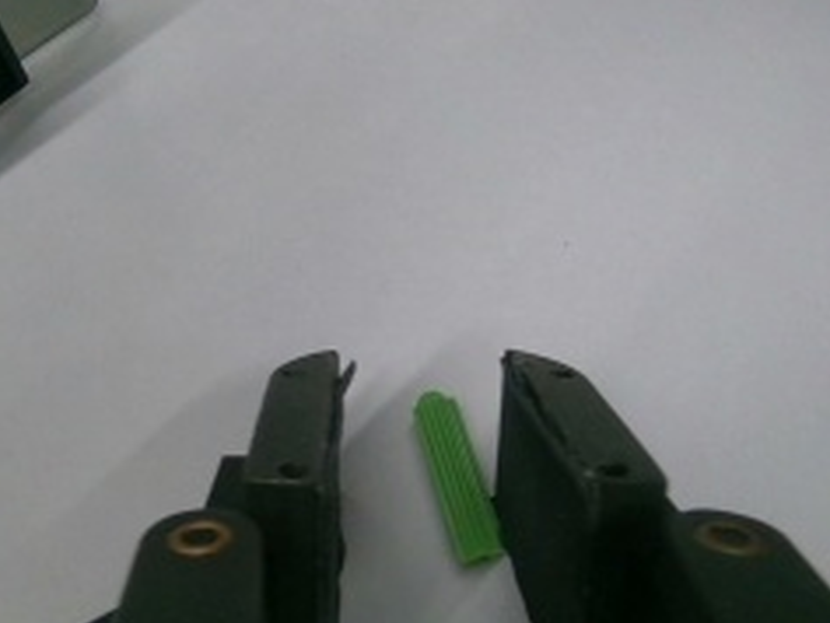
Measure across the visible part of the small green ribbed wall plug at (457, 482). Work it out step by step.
True span ≈ 2.6 cm
Endpoints: (428, 392), (484, 562)
Span in the image = √((484 - 428)² + (562 - 392)²) = 179 px
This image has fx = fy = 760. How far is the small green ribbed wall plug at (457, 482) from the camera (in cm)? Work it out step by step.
Depth = focal length · true span / span in the image = 760 · 2.6 / 179 = 11.0 cm
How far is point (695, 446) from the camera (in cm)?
11.5
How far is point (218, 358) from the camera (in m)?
0.120
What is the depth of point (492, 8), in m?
0.152
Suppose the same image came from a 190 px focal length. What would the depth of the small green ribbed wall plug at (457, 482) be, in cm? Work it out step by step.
Depth = focal length · true span / span in the image = 190 · 2.6 / 179 = 2.8 cm
